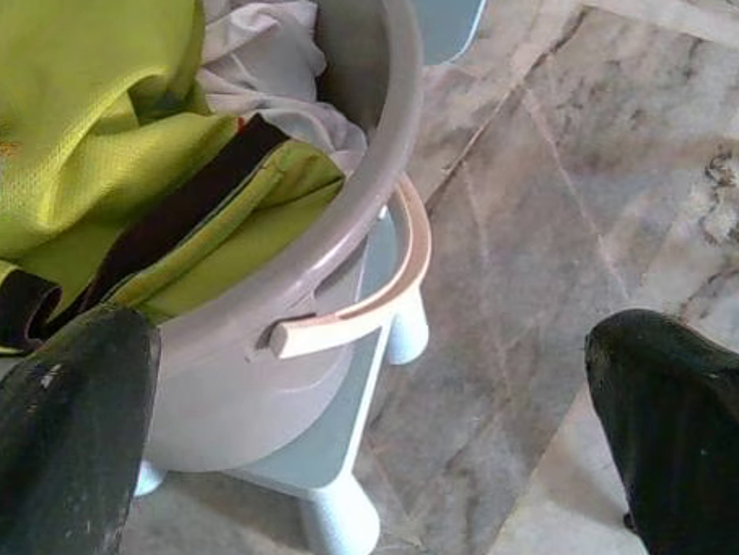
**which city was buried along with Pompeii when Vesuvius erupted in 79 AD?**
Herculaneum

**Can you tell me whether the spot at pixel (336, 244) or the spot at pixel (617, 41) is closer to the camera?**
The spot at pixel (336, 244).

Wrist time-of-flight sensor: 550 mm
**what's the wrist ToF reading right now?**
The wrist time-of-flight sensor reads 550 mm.

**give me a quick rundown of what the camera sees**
A light grey tub holding yellow-green and white fabric sits on a pale blue stool-like stand with white legs. The floor is veined, marble-look stone. Two dark gripper fingers show at the lower left and right edges.

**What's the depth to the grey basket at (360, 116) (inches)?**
14.4 inches.

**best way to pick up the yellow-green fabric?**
Pinch a loose fold near the top and lift slowly so it doesn't drag other items out with it.

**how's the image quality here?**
It's evenly lit and clear enough to make things out, but a bit soft and grainy.

